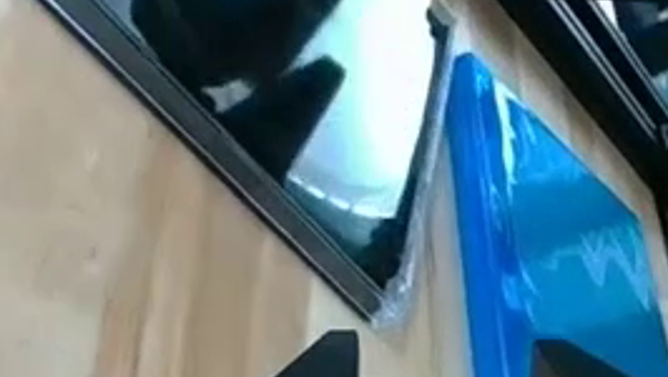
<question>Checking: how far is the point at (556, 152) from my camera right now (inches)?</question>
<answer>13.4 in.</answer>
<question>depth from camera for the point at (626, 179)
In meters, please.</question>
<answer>0.442 m.</answer>
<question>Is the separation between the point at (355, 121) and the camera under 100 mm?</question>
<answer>No.</answer>
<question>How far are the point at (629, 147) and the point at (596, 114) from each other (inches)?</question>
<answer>1.5 in.</answer>
